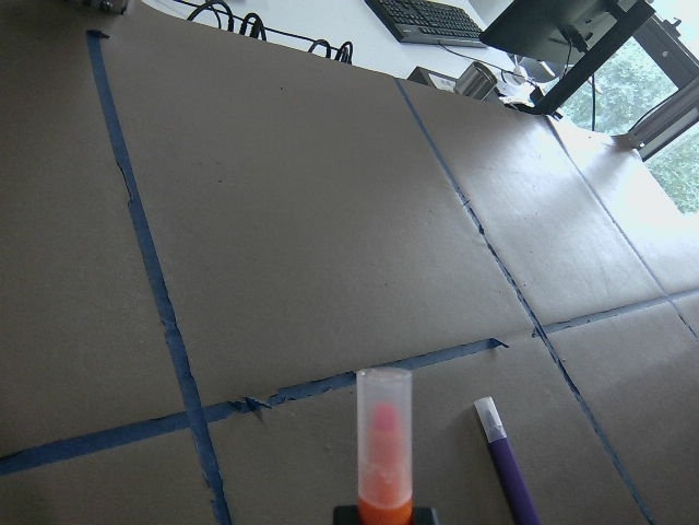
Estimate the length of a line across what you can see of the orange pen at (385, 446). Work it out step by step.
Real size ≈ 1.7 cm
Opposite edges: (358, 446), (411, 446)
Size in the image = 411 − 358 = 53 px
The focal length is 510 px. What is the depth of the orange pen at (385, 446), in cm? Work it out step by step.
Distance = focal length × real size ÷ size in the image = 510 × 1.7 ÷ 53 = 16.4 cm
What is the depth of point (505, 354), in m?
0.498
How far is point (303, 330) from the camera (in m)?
0.379
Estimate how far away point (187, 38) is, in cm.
49.9
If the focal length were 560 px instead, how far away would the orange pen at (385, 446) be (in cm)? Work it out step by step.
Distance = focal length × real size ÷ size in the image = 560 × 1.7 ÷ 53 = 18.0 cm
